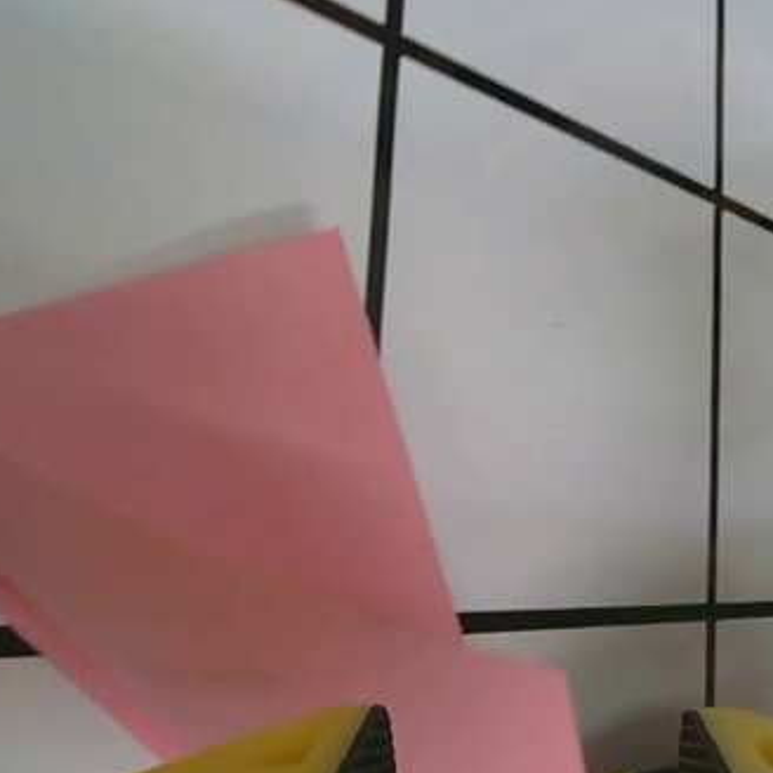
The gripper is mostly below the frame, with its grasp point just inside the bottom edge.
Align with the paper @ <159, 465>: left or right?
Easy: left.
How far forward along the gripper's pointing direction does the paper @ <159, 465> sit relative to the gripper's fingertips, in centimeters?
Approximately 4.3cm.
